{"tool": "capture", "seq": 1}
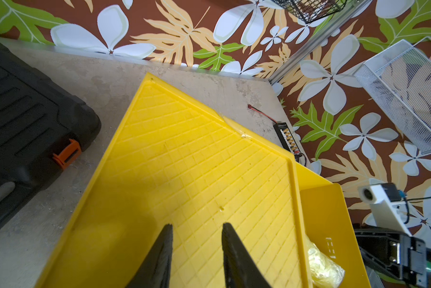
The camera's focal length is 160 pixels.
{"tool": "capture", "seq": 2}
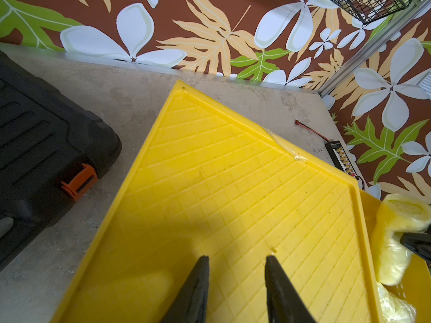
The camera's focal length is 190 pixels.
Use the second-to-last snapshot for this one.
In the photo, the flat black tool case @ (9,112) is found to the left of the gripper.
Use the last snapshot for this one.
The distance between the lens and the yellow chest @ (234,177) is 12.8 cm.
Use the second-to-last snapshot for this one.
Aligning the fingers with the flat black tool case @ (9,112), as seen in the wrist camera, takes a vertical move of 2.7 cm up.
